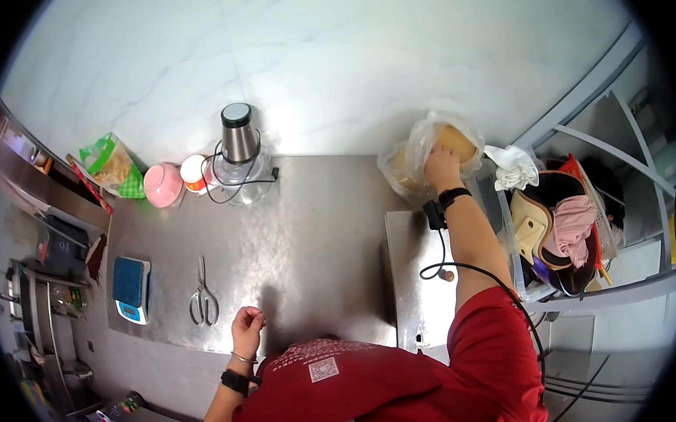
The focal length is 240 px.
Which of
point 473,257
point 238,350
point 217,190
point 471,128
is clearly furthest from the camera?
point 217,190

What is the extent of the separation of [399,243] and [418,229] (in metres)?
0.091

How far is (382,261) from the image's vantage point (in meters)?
0.655

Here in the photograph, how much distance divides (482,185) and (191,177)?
34.10 inches

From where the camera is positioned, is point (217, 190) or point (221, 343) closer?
point (221, 343)

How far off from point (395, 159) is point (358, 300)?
0.401 m

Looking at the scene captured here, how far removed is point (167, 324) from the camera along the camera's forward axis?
504 millimetres

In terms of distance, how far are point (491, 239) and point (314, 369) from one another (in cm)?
32.2

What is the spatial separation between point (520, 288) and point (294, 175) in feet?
2.257

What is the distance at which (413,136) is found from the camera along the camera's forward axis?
516 millimetres

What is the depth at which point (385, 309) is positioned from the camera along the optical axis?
2.010ft

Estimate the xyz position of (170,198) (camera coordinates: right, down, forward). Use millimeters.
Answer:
(-547, -45, 622)

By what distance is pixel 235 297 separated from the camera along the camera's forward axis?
566 mm

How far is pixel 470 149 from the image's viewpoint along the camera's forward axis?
0.512 metres

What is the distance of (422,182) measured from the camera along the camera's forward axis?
0.574 m

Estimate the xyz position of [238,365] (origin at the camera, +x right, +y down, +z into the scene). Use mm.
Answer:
(-194, 298, 352)

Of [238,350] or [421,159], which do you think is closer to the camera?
[238,350]

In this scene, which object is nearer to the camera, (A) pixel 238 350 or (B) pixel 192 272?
(A) pixel 238 350

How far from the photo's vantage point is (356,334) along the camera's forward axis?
0.572m

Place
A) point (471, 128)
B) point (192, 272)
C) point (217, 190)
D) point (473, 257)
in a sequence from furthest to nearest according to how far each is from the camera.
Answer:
1. point (217, 190)
2. point (192, 272)
3. point (471, 128)
4. point (473, 257)

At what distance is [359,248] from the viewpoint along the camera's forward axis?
653mm

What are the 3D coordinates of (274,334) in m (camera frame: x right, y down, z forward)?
(-0.175, 0.339, 0.566)

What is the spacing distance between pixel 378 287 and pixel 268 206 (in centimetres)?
39.5
